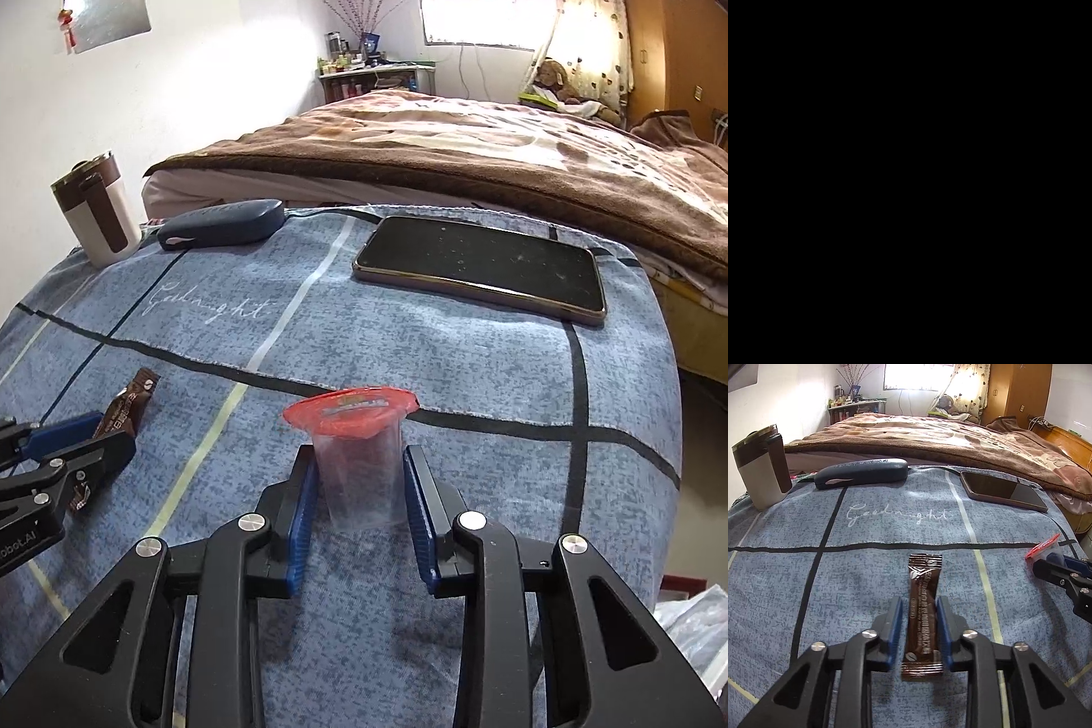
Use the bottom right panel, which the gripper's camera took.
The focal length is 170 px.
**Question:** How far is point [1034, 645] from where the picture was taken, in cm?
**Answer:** 9.5 centimeters

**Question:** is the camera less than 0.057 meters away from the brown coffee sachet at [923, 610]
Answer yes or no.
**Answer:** No

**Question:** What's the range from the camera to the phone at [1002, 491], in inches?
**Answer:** 9.4 inches

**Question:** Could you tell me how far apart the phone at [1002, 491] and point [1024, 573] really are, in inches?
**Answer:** 6.0 inches

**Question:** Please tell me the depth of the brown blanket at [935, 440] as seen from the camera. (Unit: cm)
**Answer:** 69.5 centimeters

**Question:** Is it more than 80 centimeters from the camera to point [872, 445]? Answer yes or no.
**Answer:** No

